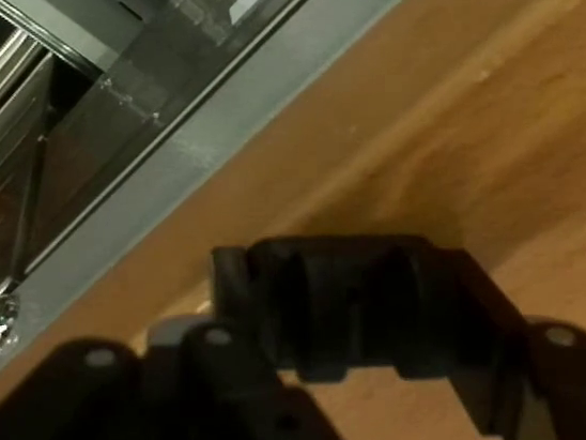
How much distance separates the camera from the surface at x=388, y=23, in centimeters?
17.3 cm
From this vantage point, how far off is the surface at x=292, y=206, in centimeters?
16.2 cm
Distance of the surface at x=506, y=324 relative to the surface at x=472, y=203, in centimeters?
3.4 cm
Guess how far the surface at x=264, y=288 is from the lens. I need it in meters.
0.153 m
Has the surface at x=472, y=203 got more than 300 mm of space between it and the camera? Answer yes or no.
no
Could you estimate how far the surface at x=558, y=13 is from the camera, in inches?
5.6 in
